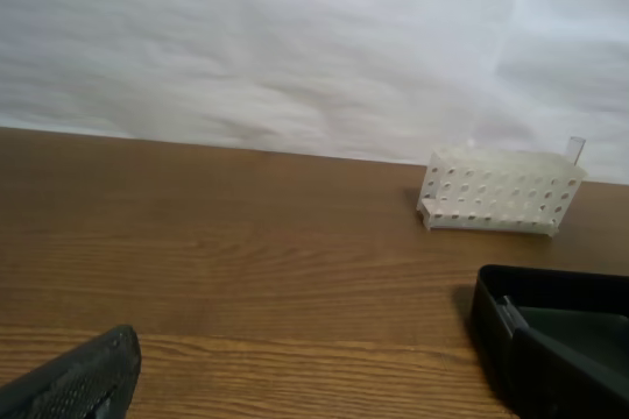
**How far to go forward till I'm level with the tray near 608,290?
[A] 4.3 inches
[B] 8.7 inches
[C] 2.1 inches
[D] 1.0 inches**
B

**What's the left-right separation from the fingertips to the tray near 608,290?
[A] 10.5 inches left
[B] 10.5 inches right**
B

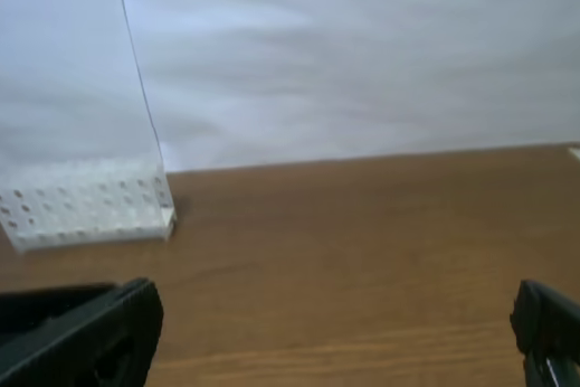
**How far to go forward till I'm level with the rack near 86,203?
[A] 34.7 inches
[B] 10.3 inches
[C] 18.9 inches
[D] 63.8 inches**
B

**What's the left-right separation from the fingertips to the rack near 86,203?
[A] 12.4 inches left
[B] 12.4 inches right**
A

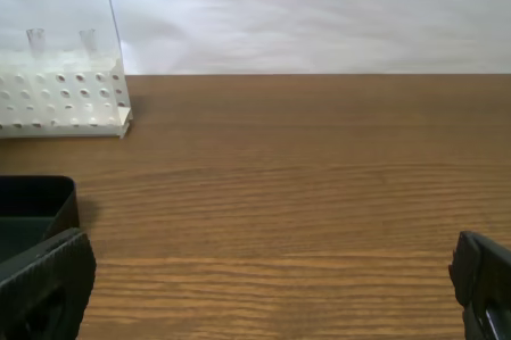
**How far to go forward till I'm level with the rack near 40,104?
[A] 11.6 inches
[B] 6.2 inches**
A

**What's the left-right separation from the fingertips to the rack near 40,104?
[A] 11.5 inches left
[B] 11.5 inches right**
A

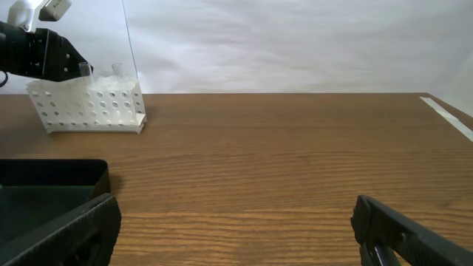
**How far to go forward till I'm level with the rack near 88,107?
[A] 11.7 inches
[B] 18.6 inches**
A

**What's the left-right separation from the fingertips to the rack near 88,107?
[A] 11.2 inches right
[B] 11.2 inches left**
B

